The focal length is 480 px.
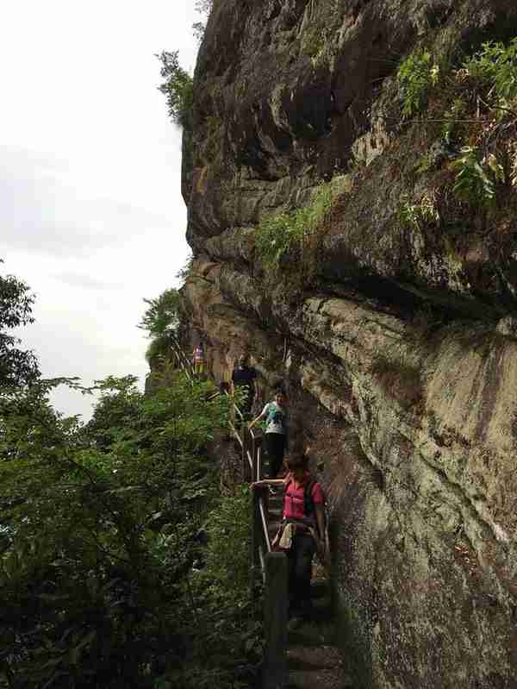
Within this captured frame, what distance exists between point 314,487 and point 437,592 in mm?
1825

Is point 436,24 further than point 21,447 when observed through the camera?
Yes

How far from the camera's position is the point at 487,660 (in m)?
3.03

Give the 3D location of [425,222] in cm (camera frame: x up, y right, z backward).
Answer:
(102, 140, -404)

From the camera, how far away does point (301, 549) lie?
16.5ft

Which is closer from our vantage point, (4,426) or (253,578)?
(4,426)

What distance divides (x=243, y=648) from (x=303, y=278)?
5.42m

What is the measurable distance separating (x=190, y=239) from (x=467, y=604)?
2120 cm

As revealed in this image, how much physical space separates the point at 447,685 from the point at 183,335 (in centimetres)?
2047

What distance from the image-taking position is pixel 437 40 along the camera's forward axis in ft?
17.3

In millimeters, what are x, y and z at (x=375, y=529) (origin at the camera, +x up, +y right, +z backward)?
(-1801, 1135, -4676)

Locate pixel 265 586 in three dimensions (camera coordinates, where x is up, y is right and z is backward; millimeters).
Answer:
(-2122, 64, -4215)

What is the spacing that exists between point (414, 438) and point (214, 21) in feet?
59.4

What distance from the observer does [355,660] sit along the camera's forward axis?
4.45 meters

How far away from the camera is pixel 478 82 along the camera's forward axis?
4.20 meters

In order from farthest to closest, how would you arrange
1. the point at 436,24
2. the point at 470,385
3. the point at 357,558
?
the point at 436,24
the point at 357,558
the point at 470,385

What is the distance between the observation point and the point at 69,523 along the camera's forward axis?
12.6ft

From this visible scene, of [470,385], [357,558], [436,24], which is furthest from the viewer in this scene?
[436,24]

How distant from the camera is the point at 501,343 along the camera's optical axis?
12.0ft

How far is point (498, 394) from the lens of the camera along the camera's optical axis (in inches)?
137

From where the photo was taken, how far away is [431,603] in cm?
361

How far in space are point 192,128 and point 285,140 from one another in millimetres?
11477

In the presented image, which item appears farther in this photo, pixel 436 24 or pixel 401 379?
pixel 436 24
